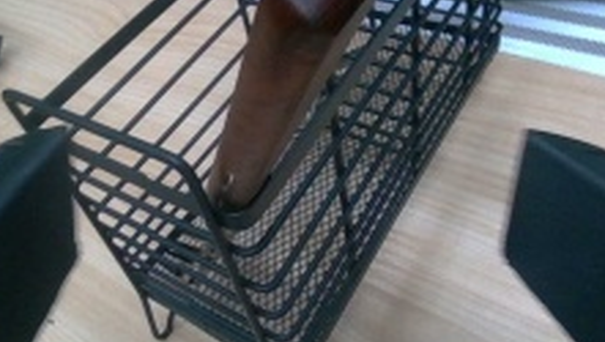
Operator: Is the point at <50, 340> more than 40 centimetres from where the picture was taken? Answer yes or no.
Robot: no
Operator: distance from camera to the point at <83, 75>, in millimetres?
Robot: approximately 179 millimetres
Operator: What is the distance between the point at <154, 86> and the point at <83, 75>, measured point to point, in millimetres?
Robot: approximately 192 millimetres
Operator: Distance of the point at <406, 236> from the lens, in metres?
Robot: approximately 0.278 metres
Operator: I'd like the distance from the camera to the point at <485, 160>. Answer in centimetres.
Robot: approximately 30.0 centimetres
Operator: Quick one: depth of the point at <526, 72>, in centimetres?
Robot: approximately 33.3 centimetres
